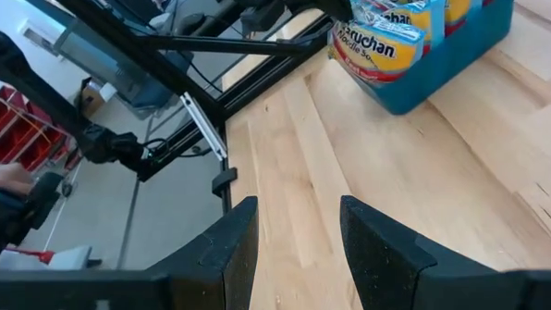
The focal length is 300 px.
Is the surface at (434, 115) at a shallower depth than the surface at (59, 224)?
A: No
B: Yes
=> B
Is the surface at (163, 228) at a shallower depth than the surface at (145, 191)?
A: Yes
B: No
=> A
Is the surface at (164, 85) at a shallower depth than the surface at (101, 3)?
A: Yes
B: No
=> B
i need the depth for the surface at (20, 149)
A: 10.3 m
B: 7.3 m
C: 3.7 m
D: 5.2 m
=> C
